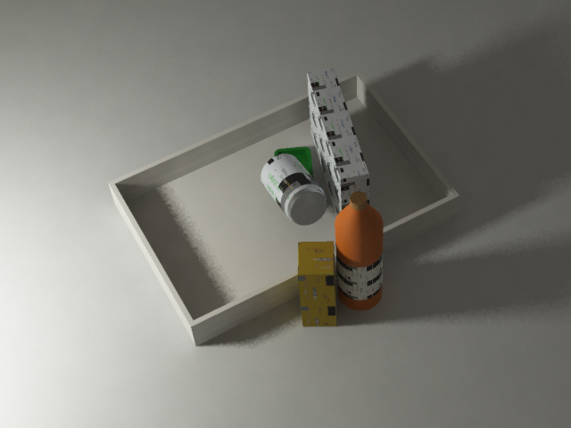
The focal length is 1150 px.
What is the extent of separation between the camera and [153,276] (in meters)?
2.320

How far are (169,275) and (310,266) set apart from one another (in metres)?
0.362

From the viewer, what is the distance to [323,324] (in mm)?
2218

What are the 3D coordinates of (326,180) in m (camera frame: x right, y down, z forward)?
(0.087, -0.070, 2.404)

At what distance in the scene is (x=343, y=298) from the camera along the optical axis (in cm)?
223.6

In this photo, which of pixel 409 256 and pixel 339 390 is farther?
pixel 409 256

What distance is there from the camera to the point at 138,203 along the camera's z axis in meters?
2.427

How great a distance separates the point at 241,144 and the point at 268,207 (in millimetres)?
171

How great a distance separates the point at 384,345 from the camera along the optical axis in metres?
2.194

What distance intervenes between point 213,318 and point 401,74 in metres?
0.777

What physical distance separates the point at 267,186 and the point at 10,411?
2.193ft

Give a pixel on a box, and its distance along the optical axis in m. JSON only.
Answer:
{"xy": [335, 139], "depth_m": 2.244}

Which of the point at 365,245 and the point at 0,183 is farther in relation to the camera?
the point at 0,183

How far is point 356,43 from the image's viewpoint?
104.95 inches

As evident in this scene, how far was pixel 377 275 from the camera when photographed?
7.106 ft

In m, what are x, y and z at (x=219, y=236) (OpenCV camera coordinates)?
(-0.137, 0.047, 2.364)

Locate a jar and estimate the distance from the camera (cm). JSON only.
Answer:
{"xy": [293, 189], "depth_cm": 225.1}

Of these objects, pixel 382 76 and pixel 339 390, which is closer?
pixel 339 390

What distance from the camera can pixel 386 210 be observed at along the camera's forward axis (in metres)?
2.376
